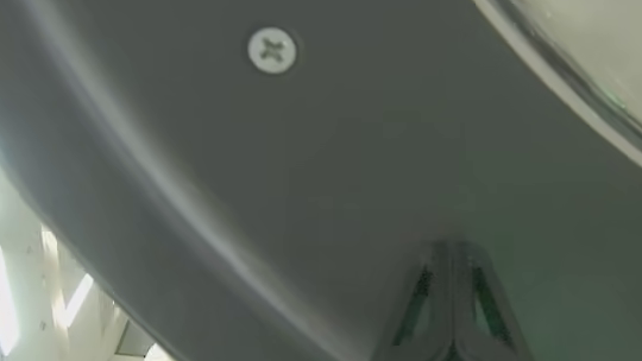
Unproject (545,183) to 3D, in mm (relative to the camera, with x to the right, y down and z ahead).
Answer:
(38, 1, 95)

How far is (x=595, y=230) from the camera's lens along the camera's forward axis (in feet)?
0.317

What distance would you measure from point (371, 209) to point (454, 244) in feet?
0.049

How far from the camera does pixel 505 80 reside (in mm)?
93

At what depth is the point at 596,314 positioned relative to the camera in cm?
10.0

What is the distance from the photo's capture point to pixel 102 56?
0.305 ft

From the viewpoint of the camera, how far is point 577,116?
0.093 metres

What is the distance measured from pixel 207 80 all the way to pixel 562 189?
60mm

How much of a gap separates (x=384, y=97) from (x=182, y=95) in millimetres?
30

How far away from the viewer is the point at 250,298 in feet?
0.325

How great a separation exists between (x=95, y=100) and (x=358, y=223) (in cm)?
4.4

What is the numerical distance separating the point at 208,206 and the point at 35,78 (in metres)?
0.031

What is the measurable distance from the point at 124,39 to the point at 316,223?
0.040 m

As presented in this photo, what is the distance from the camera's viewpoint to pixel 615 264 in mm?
98

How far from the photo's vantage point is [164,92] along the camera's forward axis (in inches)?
3.68

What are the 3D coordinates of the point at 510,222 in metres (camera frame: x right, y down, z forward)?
(0.032, 0.007, 0.096)

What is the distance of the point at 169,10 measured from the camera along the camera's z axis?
0.300 feet

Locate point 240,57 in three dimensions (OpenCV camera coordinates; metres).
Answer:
(-0.012, -0.019, 0.093)
